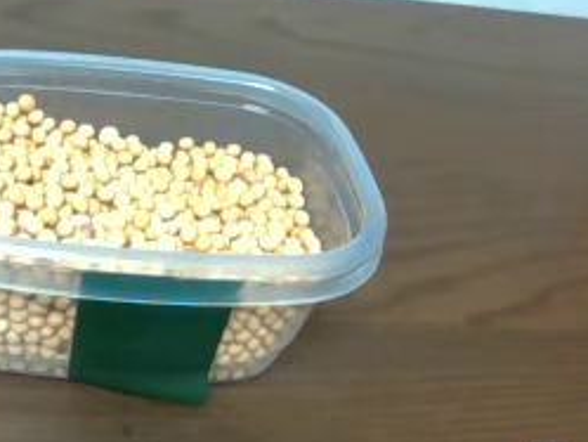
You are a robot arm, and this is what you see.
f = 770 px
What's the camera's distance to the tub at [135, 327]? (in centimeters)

approx. 22.9 centimeters

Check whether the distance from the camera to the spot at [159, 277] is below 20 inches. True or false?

true

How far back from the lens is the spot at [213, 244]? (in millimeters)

approx. 254 millimeters

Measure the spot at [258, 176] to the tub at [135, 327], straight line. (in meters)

approx. 0.088 meters

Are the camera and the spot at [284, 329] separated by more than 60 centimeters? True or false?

false

